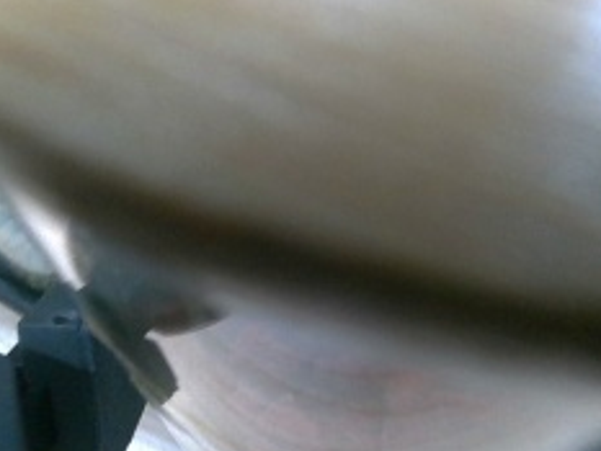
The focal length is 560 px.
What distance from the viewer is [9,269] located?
0.598 feet

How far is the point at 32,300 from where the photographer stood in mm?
177

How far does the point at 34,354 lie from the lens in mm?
71

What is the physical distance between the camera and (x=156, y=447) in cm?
17.3

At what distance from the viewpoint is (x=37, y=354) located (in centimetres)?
7.1

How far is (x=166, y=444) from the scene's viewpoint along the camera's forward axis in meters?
0.174

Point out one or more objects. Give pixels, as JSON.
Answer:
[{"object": "jar", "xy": [383, 411]}]
